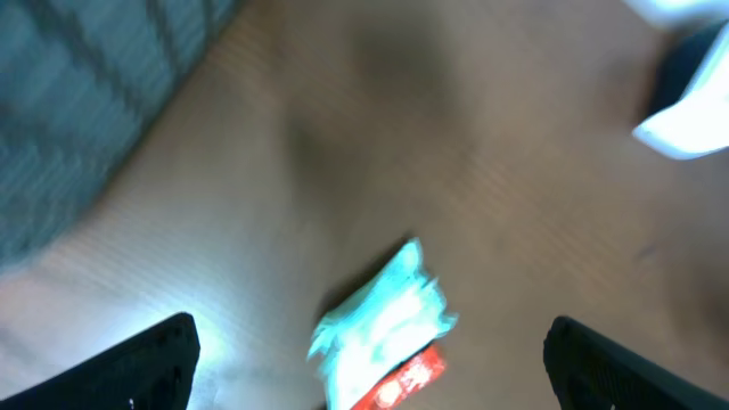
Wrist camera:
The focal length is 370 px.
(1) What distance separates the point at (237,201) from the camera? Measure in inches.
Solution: about 11.8 in
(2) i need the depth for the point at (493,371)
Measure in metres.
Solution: about 0.350 m
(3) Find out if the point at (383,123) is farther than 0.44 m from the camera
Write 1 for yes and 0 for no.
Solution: 0
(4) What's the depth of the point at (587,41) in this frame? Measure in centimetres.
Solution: about 40.0 cm
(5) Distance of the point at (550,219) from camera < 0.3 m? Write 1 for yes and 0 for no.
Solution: 0
